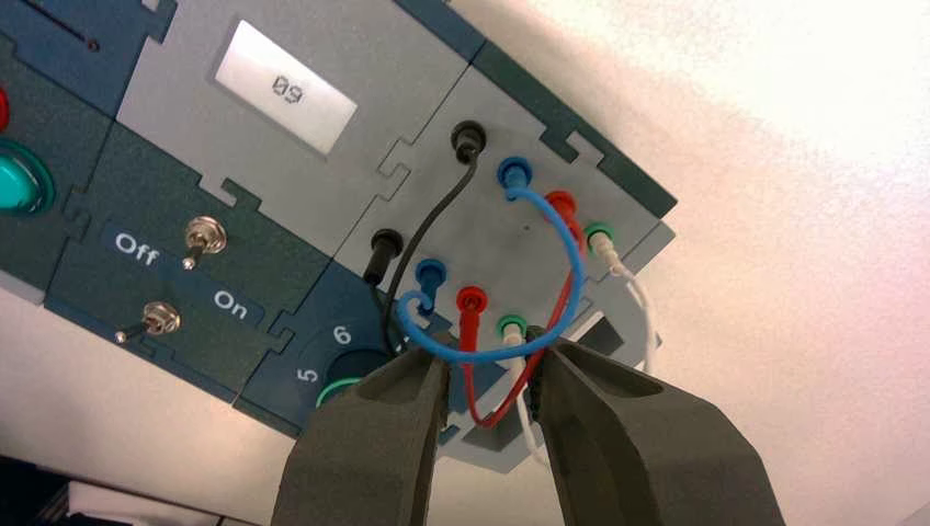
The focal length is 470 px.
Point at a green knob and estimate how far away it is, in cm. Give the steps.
Location: (27, 191)
Endpoints: (26, 149), (26, 213)
Size in the image = 213 - 149 = 64 px
Real size ≈ 2.6 cm
Distance = focal length * real size / size in the image = 470 * 2.6 / 64 = 19.1 cm
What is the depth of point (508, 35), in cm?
23.8
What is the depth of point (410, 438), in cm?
7.5
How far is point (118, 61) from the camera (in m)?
0.17
